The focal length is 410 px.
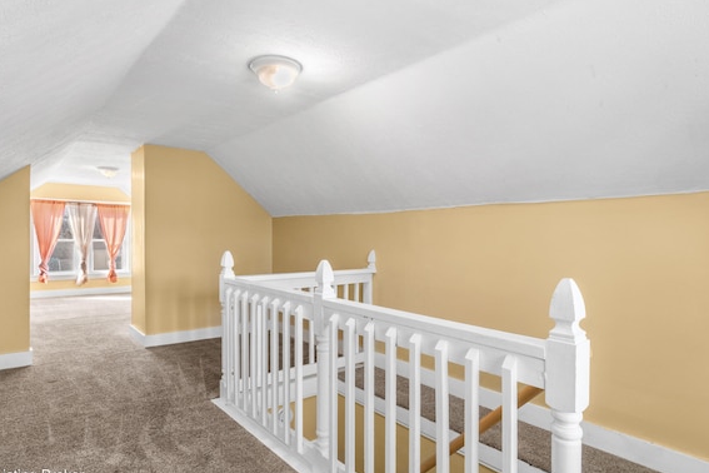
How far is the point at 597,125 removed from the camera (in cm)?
207

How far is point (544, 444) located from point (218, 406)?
6.89 feet

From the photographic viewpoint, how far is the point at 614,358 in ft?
7.94

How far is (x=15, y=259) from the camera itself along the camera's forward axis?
3681 millimetres

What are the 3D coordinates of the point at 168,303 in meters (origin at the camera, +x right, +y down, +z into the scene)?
(-2.03, 0.73, 4.45)

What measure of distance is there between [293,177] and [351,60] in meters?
1.97

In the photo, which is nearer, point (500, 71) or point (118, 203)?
point (500, 71)

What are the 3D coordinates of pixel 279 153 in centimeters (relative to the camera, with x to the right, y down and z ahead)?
(-72, -79, 389)

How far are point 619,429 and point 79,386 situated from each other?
3.75 metres

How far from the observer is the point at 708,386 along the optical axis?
2.10 m

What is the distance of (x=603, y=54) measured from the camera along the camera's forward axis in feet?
5.83

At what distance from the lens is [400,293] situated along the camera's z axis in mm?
3641

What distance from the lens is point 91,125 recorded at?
3.53 metres

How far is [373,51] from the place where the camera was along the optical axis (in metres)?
2.21

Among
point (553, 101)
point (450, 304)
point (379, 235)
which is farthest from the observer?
point (379, 235)

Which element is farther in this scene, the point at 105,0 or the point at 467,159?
the point at 467,159

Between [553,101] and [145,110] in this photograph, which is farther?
[145,110]

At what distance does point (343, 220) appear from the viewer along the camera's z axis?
4.24m

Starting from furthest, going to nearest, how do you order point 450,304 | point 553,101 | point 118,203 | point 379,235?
point 118,203 → point 379,235 → point 450,304 → point 553,101

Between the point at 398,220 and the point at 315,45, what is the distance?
184cm

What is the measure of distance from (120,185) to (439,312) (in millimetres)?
6844

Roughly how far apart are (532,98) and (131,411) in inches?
123

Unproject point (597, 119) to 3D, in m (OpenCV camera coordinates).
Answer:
(1.19, -0.57, 2.04)
